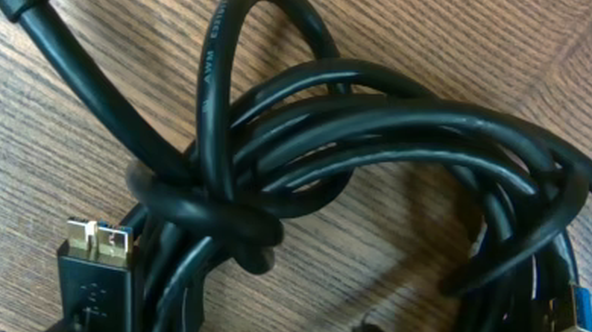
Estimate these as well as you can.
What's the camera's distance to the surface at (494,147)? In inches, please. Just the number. 4.5
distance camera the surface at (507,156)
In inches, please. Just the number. 4.6
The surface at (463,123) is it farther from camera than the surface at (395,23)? No
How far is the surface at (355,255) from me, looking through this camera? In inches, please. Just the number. 5.8
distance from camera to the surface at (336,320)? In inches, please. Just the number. 6.0
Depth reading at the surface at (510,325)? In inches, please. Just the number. 5.4
